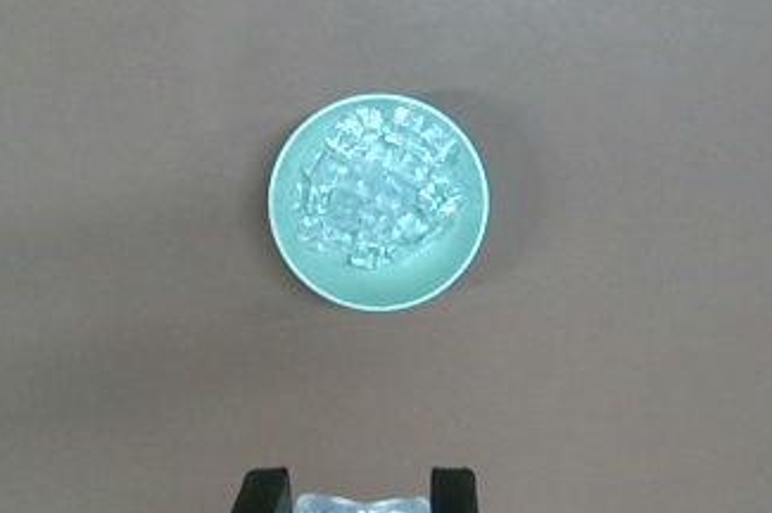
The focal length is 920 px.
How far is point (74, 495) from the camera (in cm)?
63.6
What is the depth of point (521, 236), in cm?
62.2
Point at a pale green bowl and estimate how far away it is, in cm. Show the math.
Pixel: (290, 233)
Edge pixels: (269, 204), (490, 204)
Span in pixels = 490 - 269 = 221 px
Physical span ≈ 13.7 cm
Distance = focal length · physical span / span in pixels = 920 · 13.7 / 221 = 57.0 cm
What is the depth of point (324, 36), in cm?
60.1
